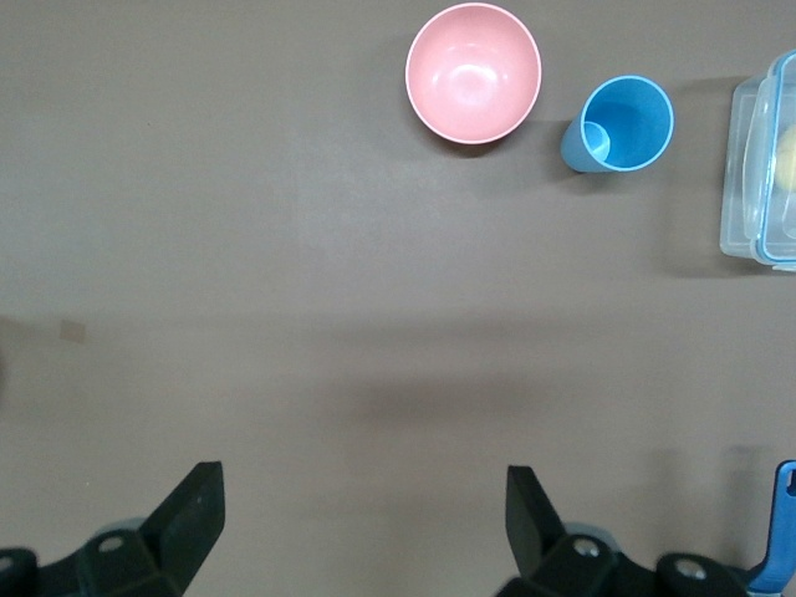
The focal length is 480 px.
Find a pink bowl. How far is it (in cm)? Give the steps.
Pixel: (474, 62)
Edges: (406, 73), (540, 73)
Size in pixels = 540 − 406 = 134 px
True size ≈ 13.5 cm
Distance = focal length × true size / size in pixels = 480 × 13.5 / 134 = 48.4 cm
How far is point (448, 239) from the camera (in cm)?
54.9
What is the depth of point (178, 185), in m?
0.549
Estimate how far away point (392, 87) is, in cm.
53.1
